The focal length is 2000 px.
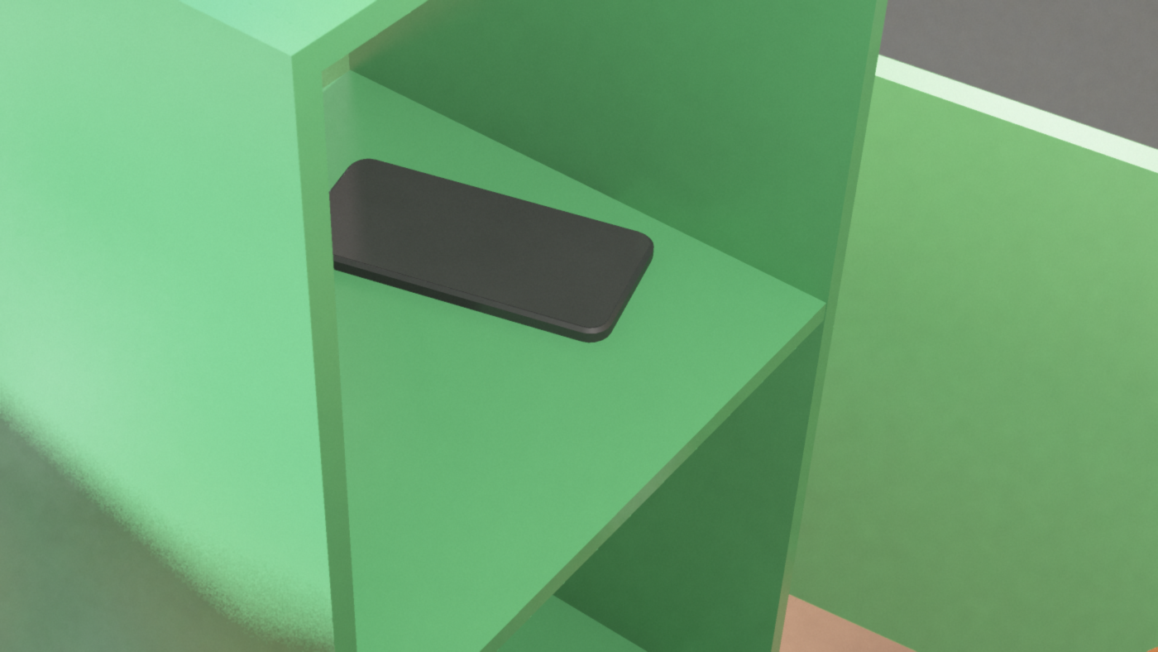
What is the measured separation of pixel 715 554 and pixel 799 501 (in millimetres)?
71

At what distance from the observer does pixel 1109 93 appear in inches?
104.54

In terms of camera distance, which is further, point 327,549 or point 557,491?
point 557,491

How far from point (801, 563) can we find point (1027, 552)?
0.603 feet

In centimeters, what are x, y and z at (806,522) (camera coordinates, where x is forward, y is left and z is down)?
(141.0, -16.0, 13.8)

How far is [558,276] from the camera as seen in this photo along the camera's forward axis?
0.832 m

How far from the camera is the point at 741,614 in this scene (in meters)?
0.993

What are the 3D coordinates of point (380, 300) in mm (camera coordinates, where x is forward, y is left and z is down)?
(829, 82, -10)

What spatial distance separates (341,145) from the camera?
905mm

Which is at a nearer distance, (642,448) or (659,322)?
(642,448)

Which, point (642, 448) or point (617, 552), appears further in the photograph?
point (617, 552)

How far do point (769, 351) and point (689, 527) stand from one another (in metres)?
0.189

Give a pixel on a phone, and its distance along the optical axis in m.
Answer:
(485,250), 0.843 m

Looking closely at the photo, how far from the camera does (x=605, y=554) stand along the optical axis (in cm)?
103.7

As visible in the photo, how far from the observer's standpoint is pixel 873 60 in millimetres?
761

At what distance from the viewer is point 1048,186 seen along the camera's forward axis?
1.137 metres

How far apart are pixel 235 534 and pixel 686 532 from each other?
1.358 feet

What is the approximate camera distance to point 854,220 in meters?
1.225
